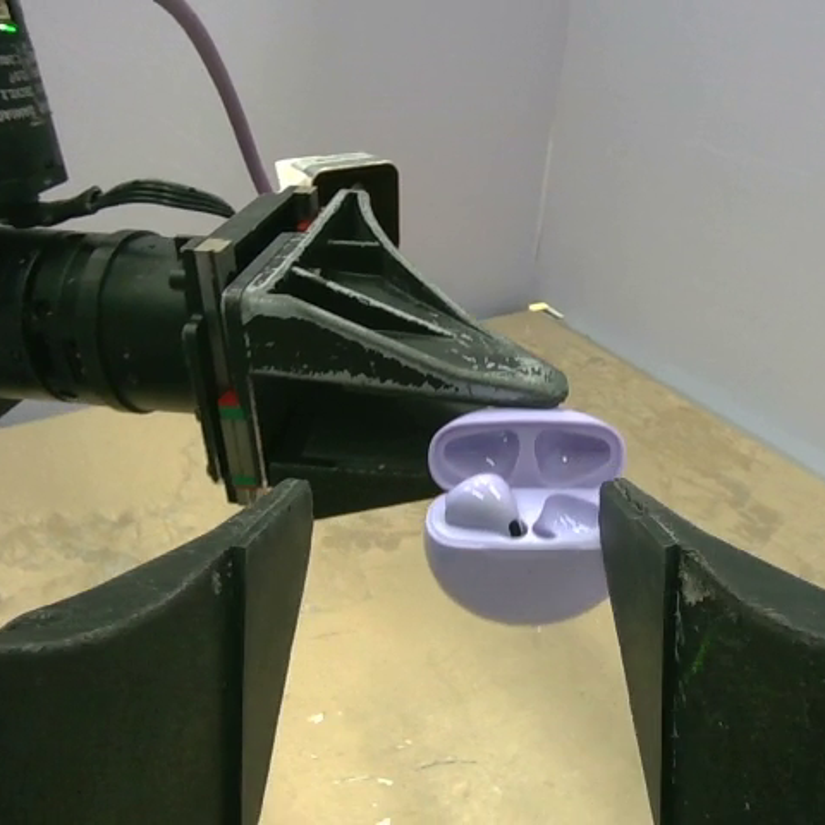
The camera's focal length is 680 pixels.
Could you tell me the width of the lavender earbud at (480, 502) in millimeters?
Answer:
16
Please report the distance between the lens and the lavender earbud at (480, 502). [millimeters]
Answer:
154
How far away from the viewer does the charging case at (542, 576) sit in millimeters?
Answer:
155
